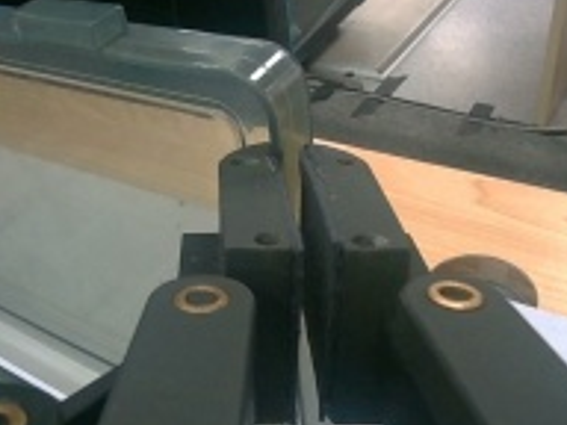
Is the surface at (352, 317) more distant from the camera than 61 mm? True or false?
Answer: true
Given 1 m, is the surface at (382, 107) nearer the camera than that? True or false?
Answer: false
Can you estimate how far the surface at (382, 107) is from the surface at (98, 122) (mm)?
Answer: about 1571 mm
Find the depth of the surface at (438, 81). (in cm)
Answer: about 173.1 cm
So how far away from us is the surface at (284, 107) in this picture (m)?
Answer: about 0.115 m
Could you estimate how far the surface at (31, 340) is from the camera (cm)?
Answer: about 23.7 cm
